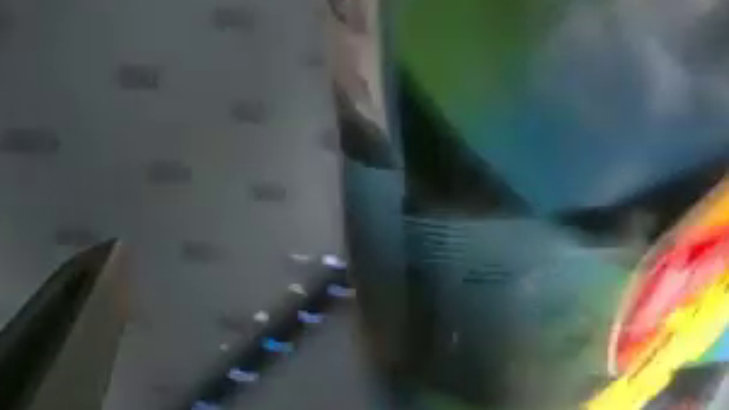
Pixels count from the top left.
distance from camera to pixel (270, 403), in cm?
20.8 cm, roughly.
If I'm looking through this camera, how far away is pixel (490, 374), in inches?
Around 3.8 in.
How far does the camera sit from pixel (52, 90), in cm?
About 14.1 cm from the camera.
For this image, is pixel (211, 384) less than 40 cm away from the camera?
Yes
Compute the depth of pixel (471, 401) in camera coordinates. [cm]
Around 10.1 cm.
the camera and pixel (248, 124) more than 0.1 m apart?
Yes
